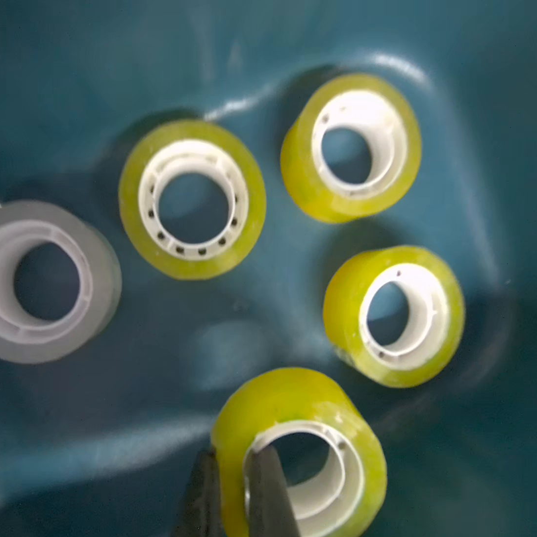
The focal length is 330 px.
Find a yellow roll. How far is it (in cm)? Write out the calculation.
Pixel: (358, 103)
Edges: (299, 116), (408, 188)
Span in pixels = sqrt((408 - 299)^2 + (188 - 116)^2) = 131 px
True span: about 4.7 cm
Depth = focal length * true span / span in pixels = 330 * 4.7 / 131 = 11.8 cm
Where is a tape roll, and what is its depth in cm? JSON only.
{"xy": [2, 236], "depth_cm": 10.0}
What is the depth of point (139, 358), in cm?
12.3
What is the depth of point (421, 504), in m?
0.11
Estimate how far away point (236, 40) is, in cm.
10.2
